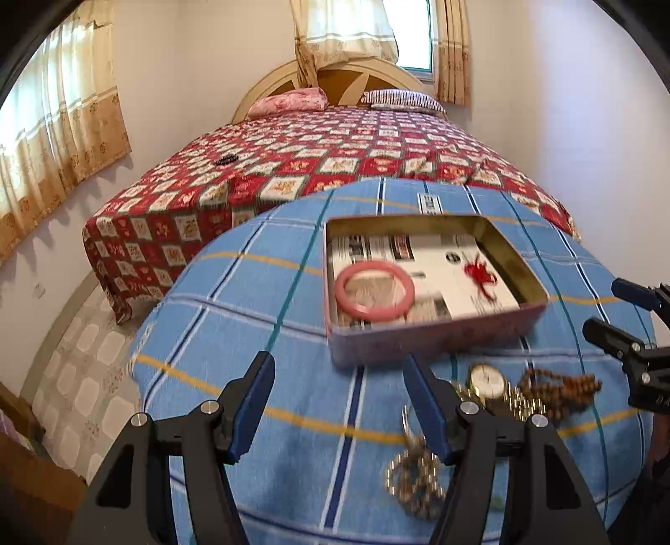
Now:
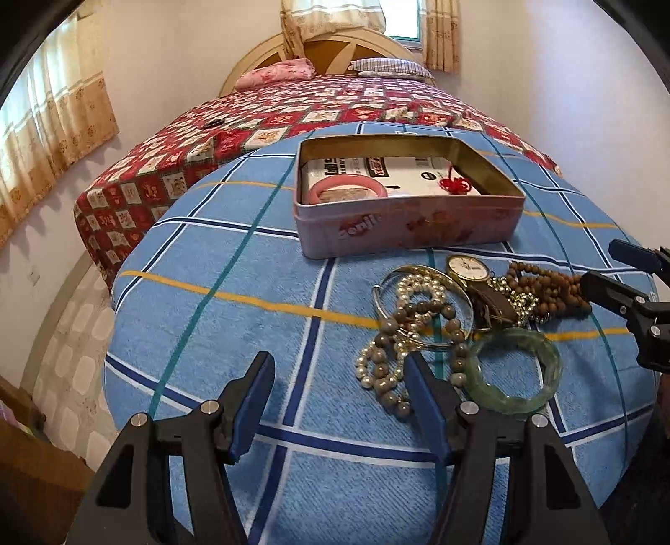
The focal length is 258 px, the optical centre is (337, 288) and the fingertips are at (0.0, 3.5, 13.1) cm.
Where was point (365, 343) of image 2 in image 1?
[392, 456]
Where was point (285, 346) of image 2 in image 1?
[321, 460]
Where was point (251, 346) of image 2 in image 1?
[289, 462]
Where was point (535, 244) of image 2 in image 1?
[550, 335]
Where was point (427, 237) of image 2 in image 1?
[452, 347]
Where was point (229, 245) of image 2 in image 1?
[255, 342]
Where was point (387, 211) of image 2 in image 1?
[419, 334]
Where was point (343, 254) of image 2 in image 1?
[371, 363]
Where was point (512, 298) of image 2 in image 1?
[524, 409]
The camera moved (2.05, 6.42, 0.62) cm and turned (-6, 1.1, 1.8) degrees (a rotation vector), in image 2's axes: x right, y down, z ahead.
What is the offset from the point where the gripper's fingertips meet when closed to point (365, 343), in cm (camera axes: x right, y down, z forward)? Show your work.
In image 1: (392, 456)
Lens distortion: too large to triangulate
Estimated depth ≈ 14.7 cm
Right of the camera = (x − centre x) × depth / focal length = (365 − 337) × 14.7 / 258 = 1.6 cm
Down from the camera = (y − centre y) × depth / focal length = (343 − 288) × 14.7 / 258 = 3.1 cm
Offset = (right, down, depth) − fingertips = (1.6, 3.1, 14.7) − (0.0, 3.5, 13.1) = (1.6, -0.4, 1.6) cm
Would the fingertips close on that exact spot? no
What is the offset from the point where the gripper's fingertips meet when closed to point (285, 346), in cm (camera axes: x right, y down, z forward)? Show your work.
In image 1: (321, 460)
Lens distortion: too large to triangulate
Estimated depth ≈ 14.5 cm
Right of the camera = (x − centre x) × depth / focal length = (285 − 337) × 14.5 / 258 = -2.9 cm
Down from the camera = (y − centre y) × depth / focal length = (346 − 288) × 14.5 / 258 = 3.3 cm
Offset = (right, down, depth) − fingertips = (-2.9, 3.3, 14.5) − (0.0, 3.5, 13.1) = (-2.9, -0.2, 1.4) cm
Would the fingertips close on that exact spot? maybe
